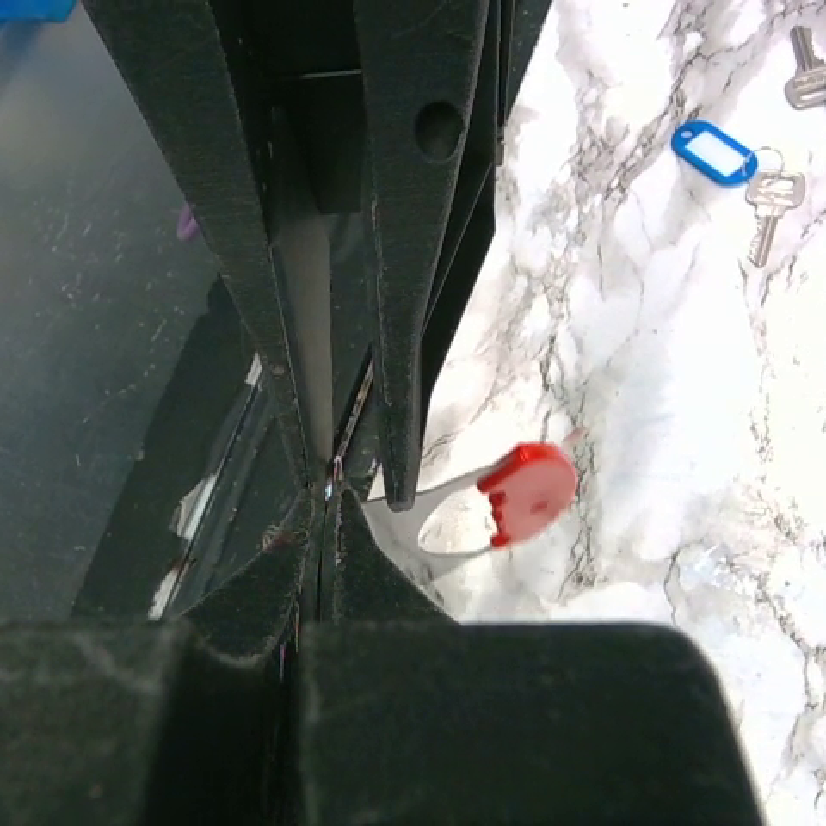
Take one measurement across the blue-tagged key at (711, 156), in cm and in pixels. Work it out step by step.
Physical size ≈ 2.4 cm
Edge pixels: (702, 171), (727, 134)
Size in pixels = √((727 − 702)² + (171 − 134)²) = 45 px
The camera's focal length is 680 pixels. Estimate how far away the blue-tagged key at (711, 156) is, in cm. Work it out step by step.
Depth = focal length × physical size / size in pixels = 680 × 2.4 / 45 = 36.3 cm
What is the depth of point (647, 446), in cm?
31.2
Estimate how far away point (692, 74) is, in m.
0.368
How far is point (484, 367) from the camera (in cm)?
35.5
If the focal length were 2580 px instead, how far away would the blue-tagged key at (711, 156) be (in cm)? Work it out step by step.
Depth = focal length × physical size / size in pixels = 2580 × 2.4 / 45 = 137.6 cm
